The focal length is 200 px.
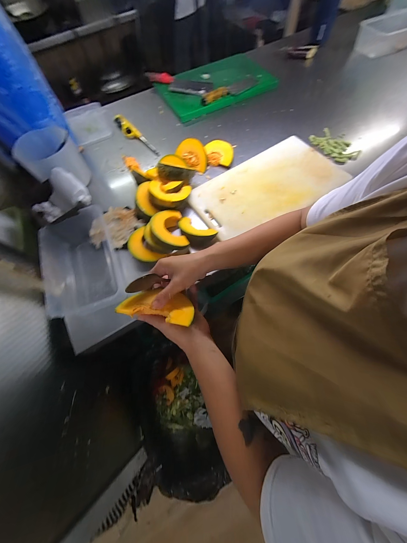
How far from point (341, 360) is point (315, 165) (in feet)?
2.202

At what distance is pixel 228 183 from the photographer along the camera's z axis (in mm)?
616

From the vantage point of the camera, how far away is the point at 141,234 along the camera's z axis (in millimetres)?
545

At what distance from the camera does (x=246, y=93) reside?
2.708 ft

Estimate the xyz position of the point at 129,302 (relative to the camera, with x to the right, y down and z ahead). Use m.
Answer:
(-0.120, 0.051, 0.325)

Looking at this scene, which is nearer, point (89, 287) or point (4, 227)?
point (89, 287)

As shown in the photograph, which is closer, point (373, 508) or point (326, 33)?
point (373, 508)

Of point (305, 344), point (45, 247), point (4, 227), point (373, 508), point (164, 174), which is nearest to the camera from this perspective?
point (373, 508)

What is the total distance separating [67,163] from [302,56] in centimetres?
122.4

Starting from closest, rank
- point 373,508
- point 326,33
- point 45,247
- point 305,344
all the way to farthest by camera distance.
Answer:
1. point 373,508
2. point 305,344
3. point 45,247
4. point 326,33

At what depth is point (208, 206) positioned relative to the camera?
1.921 ft

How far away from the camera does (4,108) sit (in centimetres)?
54.2

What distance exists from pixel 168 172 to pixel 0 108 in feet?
1.578

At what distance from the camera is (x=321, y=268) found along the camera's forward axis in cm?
20.6

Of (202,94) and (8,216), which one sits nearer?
(8,216)

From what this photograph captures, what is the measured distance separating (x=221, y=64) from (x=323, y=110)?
518mm

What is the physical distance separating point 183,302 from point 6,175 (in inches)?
33.84

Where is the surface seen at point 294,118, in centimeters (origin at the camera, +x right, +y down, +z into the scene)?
(36.0, -60.3, 79.0)

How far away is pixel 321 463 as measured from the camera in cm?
15.5

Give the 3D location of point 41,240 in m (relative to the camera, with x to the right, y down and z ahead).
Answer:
(-0.399, -0.077, 0.493)

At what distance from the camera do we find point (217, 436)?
0.877ft

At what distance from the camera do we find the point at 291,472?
192 millimetres

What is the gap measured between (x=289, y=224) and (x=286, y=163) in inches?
16.67
